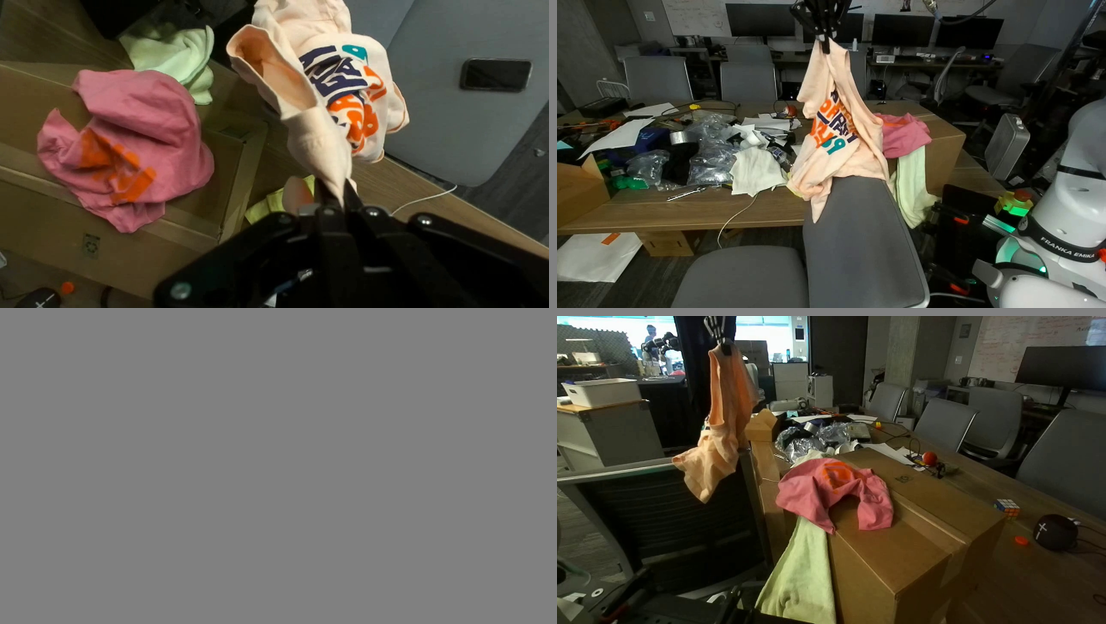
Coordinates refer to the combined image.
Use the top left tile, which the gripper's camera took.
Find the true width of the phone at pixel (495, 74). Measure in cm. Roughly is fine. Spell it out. eight centimetres
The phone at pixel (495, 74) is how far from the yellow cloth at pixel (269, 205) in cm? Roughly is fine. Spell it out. sixty-six centimetres
